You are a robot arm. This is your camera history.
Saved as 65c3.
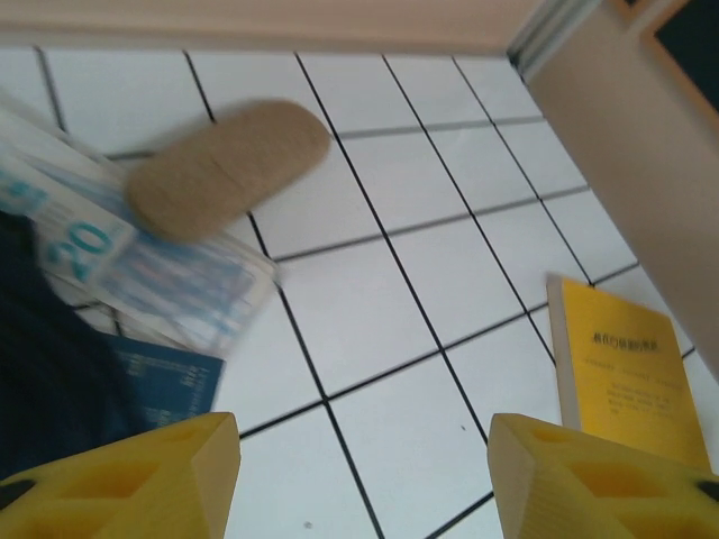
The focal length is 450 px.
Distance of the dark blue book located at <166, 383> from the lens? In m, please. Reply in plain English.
I'd say 0.237 m.
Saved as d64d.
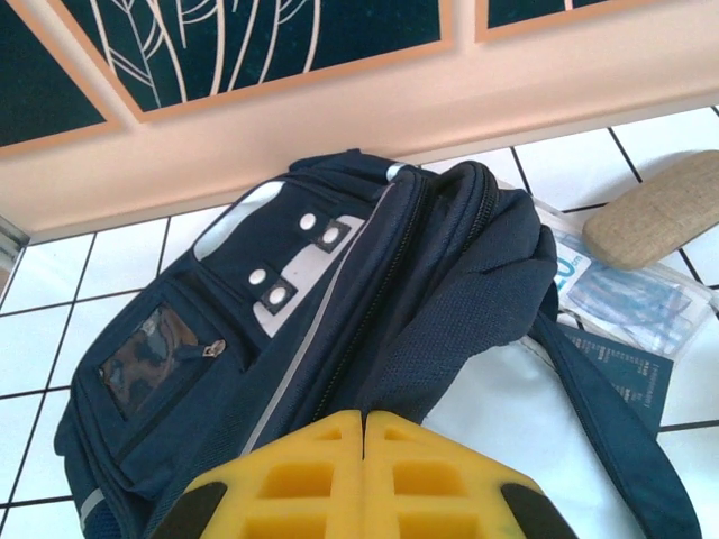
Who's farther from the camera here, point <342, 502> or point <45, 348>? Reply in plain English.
My answer is point <45, 348>.
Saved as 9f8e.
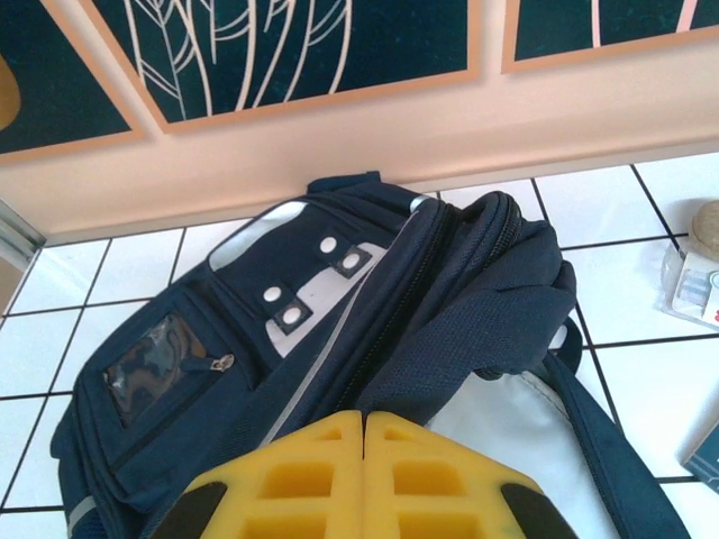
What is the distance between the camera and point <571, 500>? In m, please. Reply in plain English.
It's roughly 0.290 m from the lens.
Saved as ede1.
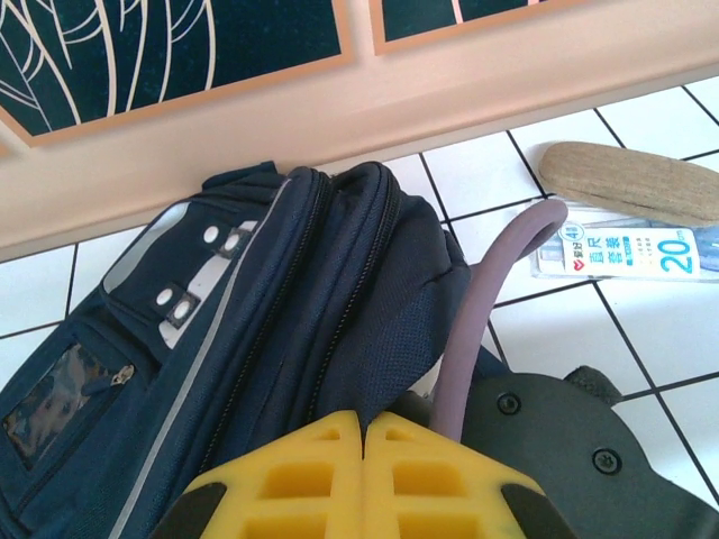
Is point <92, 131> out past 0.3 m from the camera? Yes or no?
Yes
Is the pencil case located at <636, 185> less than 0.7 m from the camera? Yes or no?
Yes
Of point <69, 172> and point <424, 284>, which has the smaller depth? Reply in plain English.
The closer one is point <424, 284>.
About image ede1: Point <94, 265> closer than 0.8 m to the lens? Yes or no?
Yes
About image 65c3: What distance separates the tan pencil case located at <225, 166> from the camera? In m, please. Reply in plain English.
Roughly 0.279 m from the viewpoint.
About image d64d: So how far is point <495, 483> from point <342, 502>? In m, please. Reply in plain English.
It's about 0.022 m.
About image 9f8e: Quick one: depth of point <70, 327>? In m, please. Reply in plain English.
Depth: 0.473 m.
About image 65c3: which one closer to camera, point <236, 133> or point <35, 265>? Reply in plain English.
Pretty sure it's point <35, 265>.
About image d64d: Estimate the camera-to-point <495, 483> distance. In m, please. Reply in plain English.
It's 0.064 m away.
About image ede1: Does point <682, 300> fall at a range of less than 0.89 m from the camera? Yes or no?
Yes
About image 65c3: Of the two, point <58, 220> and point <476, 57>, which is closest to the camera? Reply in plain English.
Point <58, 220>.
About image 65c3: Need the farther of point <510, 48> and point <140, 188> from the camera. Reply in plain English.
Point <510, 48> lies farther out.
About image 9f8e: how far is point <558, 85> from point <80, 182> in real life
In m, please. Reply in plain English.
About 0.535 m.
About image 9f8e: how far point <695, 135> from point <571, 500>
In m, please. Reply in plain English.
Approximately 0.408 m.
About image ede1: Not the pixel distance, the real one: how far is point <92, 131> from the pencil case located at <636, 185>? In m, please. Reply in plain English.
0.510 m or so.
